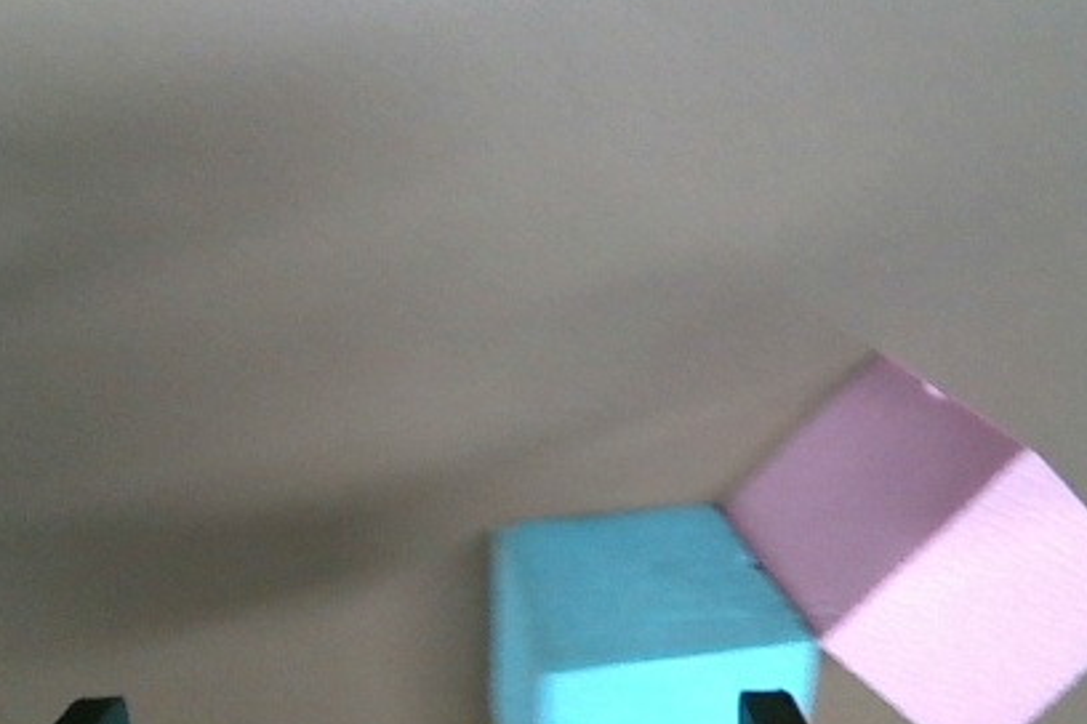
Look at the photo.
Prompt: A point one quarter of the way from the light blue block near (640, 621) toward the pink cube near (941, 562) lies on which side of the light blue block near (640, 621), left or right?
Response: right

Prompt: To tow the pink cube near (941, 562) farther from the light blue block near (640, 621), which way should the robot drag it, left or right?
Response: right

